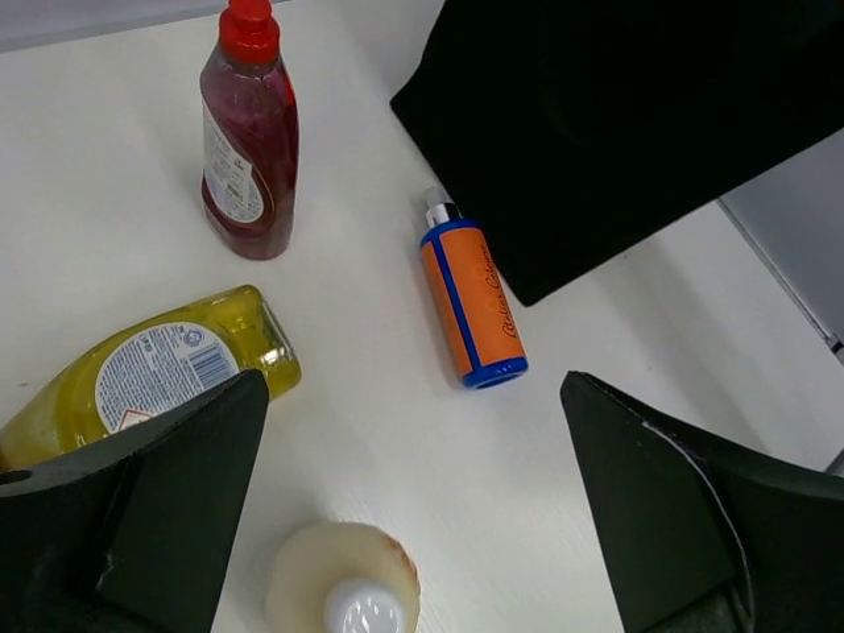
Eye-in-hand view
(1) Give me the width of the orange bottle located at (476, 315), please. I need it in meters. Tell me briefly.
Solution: My estimate is 0.054 m.
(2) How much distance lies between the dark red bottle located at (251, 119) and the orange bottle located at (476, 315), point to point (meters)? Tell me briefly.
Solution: About 0.209 m.
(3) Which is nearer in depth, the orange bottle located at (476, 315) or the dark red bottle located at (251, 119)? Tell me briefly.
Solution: Pretty sure it's the dark red bottle.
